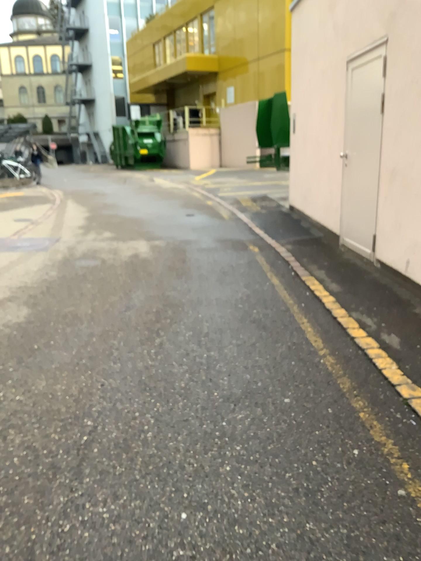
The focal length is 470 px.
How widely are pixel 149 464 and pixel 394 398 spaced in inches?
53.8

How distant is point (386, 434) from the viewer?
2.24m

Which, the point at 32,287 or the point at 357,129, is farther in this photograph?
the point at 357,129

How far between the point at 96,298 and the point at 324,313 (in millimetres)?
1905

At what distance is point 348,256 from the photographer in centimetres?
498

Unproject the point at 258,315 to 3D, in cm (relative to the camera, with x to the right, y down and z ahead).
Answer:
(38, 32, 366)

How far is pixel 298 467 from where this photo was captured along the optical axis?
202 centimetres

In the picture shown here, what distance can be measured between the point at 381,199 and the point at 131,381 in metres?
2.98

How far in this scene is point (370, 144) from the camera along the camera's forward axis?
471cm

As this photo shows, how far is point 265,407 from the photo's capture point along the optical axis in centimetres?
245

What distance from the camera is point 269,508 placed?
1.78m

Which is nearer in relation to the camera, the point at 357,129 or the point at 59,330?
the point at 59,330

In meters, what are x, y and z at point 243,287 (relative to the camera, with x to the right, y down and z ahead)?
(0.31, 0.12, 4.28)

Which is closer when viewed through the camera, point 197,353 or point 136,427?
point 136,427

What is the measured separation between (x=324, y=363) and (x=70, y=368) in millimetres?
1562

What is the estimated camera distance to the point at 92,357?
299 cm

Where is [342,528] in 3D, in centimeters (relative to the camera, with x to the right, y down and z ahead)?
(48, 92, 170)

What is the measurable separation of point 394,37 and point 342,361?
9.56 feet

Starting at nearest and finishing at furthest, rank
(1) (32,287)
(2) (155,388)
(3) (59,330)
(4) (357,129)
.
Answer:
(2) (155,388) < (3) (59,330) < (1) (32,287) < (4) (357,129)

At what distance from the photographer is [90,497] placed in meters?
1.82

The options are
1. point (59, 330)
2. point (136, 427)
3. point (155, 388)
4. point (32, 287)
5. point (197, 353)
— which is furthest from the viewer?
point (32, 287)

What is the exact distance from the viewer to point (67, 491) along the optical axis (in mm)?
1856

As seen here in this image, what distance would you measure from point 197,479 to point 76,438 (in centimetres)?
63
